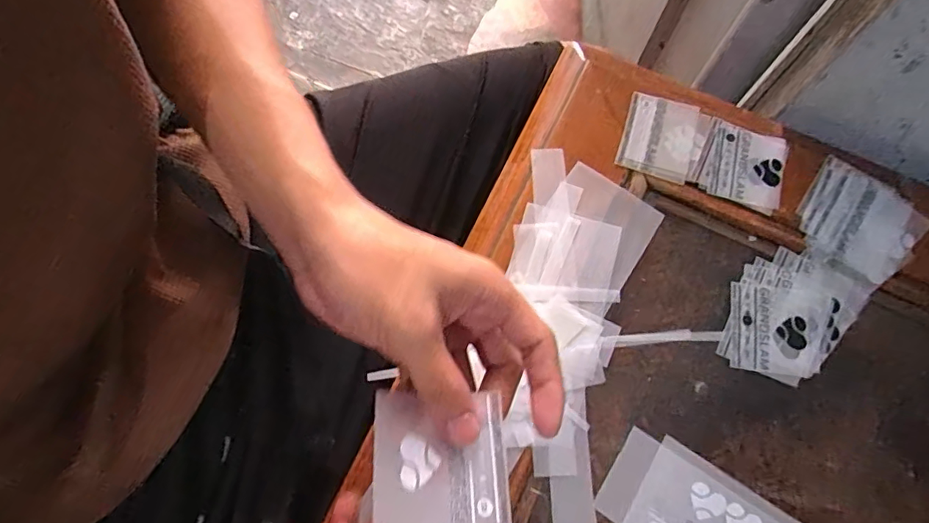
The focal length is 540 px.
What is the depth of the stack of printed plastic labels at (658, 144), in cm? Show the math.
Edges: (624, 129), (703, 151)
Real size ≈ 6.2 cm
Size in pixels = √((703 − 624)² + (151 − 129)²) = 82 px
Depth = focal length × real size ÷ size in pixels = 540 × 6.2 ÷ 82 = 40.8 cm
